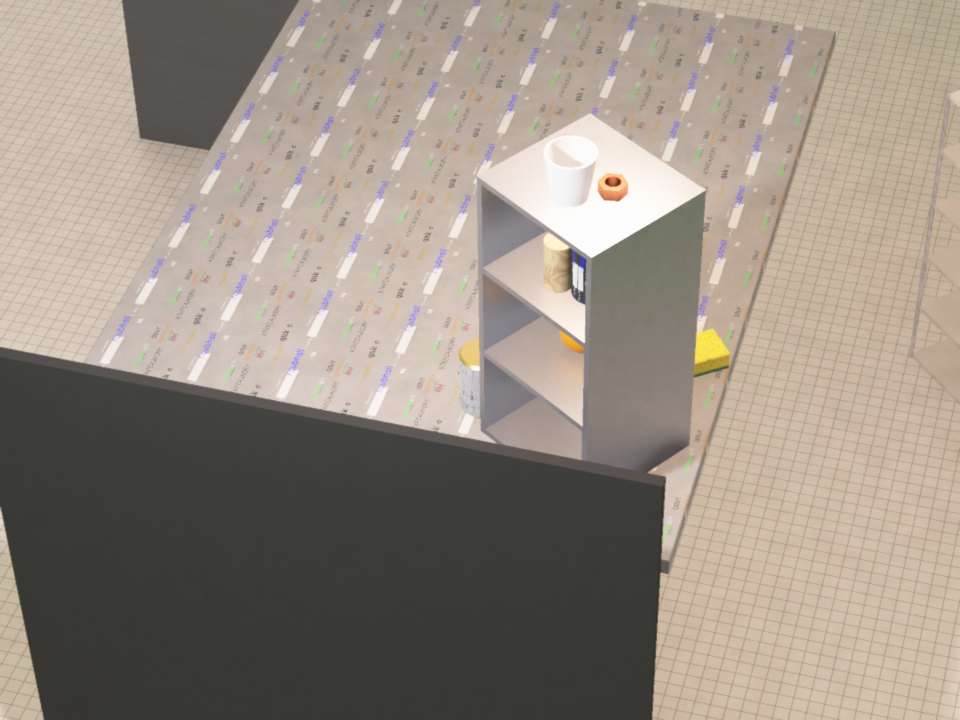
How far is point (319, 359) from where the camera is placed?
4.04m

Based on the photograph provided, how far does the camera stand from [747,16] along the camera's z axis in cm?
603.3

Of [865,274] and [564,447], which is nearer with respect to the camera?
[564,447]

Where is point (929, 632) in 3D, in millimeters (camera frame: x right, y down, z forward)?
(829, 503, 4581)

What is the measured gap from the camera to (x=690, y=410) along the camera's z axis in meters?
3.84

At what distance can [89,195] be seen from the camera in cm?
555.1

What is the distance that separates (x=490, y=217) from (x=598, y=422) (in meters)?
0.34

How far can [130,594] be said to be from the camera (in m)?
3.90

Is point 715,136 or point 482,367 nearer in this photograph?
point 482,367

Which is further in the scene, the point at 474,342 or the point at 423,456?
the point at 474,342

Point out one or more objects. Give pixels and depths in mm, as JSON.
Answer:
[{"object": "nut", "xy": [612, 187], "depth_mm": 3518}, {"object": "cup", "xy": [570, 169], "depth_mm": 3457}]

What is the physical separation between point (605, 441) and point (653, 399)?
10.1cm

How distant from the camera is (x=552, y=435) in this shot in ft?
12.78

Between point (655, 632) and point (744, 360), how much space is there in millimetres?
1586

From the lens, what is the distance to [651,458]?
3.83 meters

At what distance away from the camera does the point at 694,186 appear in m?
3.55

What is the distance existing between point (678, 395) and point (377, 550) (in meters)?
0.52

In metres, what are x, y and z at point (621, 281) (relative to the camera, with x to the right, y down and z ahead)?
(0.200, -0.111, 3.519)
